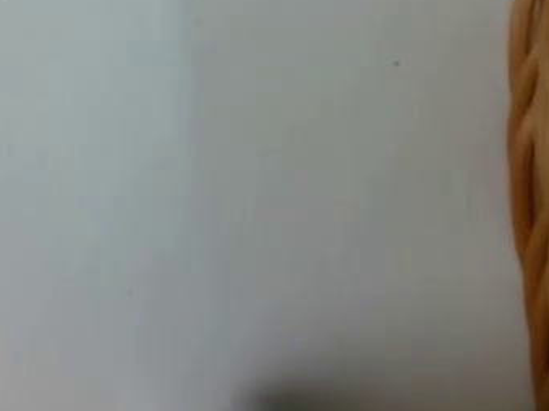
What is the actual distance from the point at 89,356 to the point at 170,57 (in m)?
0.040

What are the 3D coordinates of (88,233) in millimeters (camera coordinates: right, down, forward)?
(-24, 4, 126)

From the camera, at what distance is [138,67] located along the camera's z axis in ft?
0.398

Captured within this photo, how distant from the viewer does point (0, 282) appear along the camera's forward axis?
12.2cm

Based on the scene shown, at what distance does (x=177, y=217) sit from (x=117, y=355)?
20 millimetres

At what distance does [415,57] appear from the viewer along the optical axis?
0.442 ft

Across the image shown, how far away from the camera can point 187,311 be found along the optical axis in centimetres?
13.2

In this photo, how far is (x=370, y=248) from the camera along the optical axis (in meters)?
0.137

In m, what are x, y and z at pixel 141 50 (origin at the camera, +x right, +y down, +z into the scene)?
(-0.016, -0.019, 0.121)

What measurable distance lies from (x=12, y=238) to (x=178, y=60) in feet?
0.099

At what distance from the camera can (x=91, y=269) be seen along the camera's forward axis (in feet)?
0.416

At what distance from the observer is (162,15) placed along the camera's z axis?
4.78 inches

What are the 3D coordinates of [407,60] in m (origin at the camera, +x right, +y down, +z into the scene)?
(0.018, -0.019, 0.134)

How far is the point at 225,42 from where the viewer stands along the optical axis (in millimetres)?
125

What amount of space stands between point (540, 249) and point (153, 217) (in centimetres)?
5.0

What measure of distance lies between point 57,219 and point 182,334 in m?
0.023

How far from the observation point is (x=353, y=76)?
0.132 m

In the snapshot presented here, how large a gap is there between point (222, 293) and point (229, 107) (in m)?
0.025
